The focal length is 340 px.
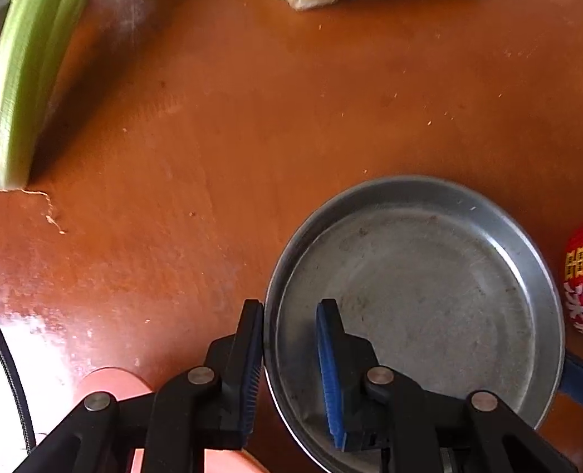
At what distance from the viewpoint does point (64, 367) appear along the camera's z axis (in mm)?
149

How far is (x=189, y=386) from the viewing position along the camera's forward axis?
2.99 inches

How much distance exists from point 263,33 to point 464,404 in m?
0.216

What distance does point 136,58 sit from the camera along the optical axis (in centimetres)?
18.6

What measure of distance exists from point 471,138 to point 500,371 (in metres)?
0.129

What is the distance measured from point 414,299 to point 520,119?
0.472 feet

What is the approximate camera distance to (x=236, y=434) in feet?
0.222

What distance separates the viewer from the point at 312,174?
169 millimetres

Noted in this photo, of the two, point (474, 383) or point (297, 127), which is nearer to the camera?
point (474, 383)

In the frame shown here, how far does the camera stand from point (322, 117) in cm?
17.6

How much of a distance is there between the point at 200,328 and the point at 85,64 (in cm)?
19.6

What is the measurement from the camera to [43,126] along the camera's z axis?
17.8 cm

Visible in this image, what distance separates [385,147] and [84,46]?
22.5 centimetres

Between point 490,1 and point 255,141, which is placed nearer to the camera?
point 255,141

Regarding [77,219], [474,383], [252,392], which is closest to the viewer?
[252,392]

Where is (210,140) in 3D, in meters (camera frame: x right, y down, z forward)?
(-0.043, -0.051, 0.173)

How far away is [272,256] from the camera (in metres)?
0.161

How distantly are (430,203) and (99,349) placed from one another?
0.180 metres

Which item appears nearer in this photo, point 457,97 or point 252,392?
point 252,392

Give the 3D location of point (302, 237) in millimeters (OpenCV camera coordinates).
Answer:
(4, 0, 138)

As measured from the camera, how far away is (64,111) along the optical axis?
180 mm

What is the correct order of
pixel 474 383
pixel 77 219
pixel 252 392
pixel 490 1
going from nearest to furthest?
pixel 252 392
pixel 474 383
pixel 77 219
pixel 490 1

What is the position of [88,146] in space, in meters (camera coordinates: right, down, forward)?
(-0.122, -0.053, 0.174)
